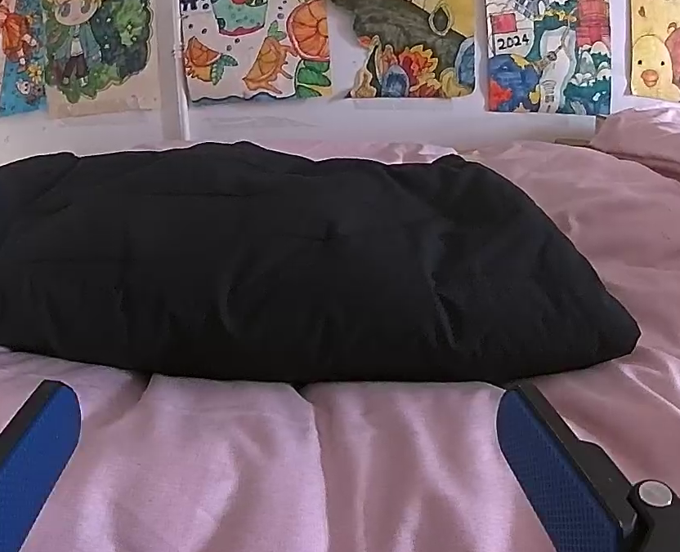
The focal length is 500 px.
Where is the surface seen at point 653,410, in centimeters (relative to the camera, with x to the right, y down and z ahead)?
(15.0, 6.6, 19.9)

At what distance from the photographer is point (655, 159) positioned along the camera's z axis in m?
0.567

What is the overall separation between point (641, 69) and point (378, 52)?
525 millimetres

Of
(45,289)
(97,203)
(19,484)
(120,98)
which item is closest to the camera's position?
(19,484)

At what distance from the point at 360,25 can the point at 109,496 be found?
0.816 meters

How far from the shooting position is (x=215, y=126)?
856mm

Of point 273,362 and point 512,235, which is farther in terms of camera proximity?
point 512,235

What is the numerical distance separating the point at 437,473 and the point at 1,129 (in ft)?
3.550

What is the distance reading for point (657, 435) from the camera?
0.187 m

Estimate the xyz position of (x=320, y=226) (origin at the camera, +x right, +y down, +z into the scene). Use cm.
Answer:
(-1.1, -2.7, 27.7)

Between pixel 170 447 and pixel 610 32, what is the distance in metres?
0.966

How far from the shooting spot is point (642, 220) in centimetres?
44.3

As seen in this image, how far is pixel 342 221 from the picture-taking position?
28.2 cm

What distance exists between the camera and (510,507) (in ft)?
0.546

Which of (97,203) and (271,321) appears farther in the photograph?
(97,203)

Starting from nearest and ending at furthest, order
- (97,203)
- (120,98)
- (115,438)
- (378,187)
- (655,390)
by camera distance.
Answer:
(115,438) → (655,390) → (97,203) → (378,187) → (120,98)

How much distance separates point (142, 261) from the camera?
25.5cm

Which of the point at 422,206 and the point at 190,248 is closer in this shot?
the point at 190,248

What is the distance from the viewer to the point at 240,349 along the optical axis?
0.255 m

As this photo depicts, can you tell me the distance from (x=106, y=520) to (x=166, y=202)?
0.632 ft

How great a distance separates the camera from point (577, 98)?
81.6 centimetres

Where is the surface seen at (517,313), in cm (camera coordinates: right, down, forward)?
(9.4, 2.1, 25.2)

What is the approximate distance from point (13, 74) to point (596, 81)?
115.4 cm
